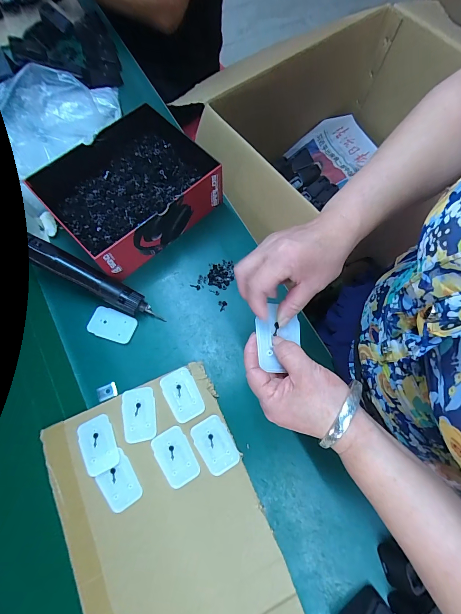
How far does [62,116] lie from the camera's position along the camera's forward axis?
49.0 cm

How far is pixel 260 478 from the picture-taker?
40.6 cm

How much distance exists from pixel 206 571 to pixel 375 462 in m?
0.286

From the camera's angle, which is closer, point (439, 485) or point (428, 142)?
point (439, 485)

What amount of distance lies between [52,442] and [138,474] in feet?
0.412

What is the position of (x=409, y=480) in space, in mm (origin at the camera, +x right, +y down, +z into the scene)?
(133, 128, 225)

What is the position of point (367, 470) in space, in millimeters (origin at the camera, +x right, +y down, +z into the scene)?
(105, 126, 233)

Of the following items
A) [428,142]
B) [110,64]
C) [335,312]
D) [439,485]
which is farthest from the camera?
[110,64]

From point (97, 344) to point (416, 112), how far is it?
483 millimetres

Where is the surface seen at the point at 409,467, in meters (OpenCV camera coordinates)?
(0.137, 0.123, 0.232)

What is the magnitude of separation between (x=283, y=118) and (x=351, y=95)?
0.214 m

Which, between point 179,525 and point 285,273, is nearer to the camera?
point 285,273

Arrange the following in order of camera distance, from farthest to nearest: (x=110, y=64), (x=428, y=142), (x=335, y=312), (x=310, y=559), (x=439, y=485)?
(x=110, y=64) → (x=335, y=312) → (x=310, y=559) → (x=428, y=142) → (x=439, y=485)

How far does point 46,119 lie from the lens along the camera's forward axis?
48.7 cm

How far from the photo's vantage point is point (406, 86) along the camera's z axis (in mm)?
817

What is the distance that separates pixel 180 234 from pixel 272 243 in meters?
0.292

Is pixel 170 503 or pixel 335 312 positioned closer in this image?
pixel 170 503

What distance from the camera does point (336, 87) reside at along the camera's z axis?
729 millimetres

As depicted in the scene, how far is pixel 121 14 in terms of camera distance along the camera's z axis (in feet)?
2.332

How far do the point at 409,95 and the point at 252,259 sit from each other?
3.044 ft

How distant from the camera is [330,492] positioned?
0.407m

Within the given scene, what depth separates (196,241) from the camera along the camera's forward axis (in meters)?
0.523

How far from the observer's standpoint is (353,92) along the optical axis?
77.4 cm
